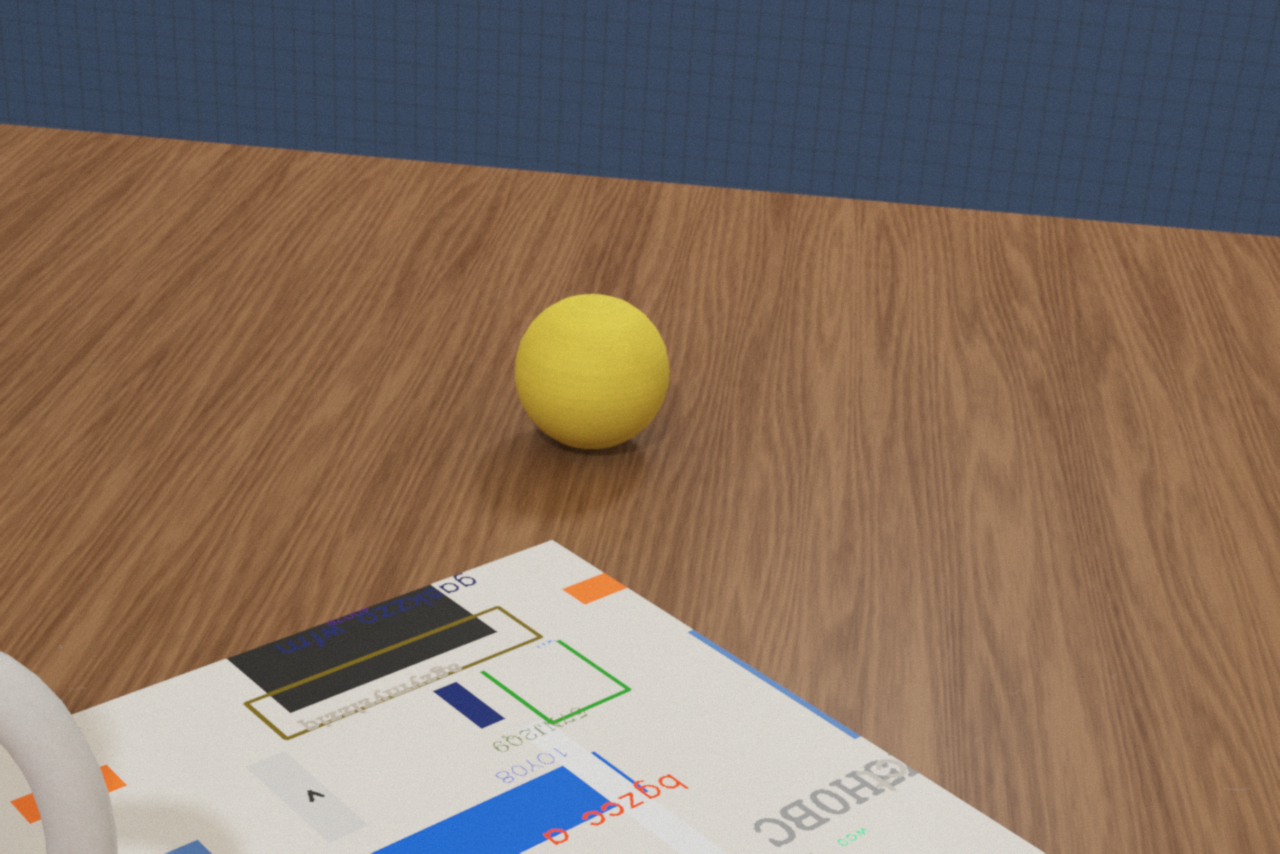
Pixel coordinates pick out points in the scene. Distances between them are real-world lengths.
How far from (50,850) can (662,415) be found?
1.006ft

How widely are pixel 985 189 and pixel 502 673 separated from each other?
8.089ft

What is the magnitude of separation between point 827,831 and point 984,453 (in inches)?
8.34

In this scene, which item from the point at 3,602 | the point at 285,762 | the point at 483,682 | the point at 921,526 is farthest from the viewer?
the point at 921,526

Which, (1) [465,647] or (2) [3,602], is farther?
(2) [3,602]

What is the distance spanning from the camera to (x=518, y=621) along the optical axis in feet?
1.389

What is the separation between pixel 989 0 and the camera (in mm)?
2669

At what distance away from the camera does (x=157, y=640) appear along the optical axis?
442 mm

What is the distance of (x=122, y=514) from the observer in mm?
494

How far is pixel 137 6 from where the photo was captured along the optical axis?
2921mm

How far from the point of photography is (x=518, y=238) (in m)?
0.690

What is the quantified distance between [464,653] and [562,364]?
0.125 meters

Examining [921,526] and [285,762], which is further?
[921,526]

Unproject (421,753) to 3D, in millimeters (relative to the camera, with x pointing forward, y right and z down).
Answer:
(378, -43, 64)

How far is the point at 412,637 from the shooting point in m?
0.415

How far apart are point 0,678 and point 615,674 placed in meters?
0.164

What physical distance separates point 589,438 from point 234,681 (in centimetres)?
15.5

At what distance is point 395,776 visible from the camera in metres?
0.370

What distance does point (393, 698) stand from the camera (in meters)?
0.394

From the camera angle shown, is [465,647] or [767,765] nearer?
[767,765]

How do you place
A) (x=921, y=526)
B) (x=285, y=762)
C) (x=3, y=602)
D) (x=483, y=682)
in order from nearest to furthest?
1. (x=285, y=762)
2. (x=483, y=682)
3. (x=3, y=602)
4. (x=921, y=526)

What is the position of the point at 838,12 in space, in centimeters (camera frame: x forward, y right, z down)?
(271.7, 27.8, -58.1)

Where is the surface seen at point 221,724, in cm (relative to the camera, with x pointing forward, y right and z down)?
(38.3, -8.3, 5.9)
